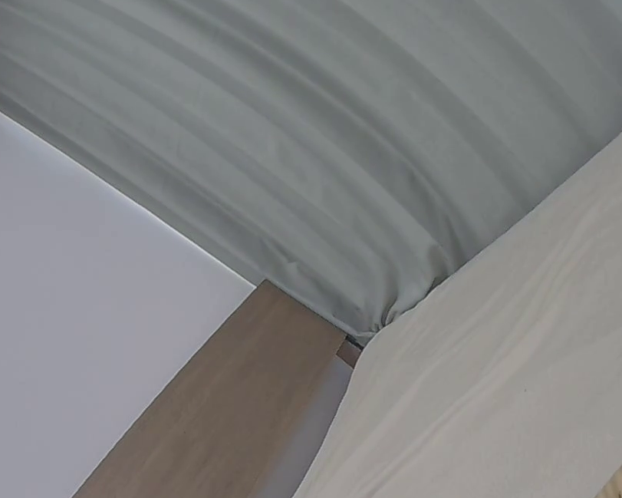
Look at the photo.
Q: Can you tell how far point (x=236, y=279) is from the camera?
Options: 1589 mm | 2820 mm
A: 1589 mm
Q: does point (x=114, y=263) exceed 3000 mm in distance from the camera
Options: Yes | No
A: No
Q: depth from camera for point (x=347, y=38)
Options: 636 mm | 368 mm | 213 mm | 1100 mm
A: 1100 mm
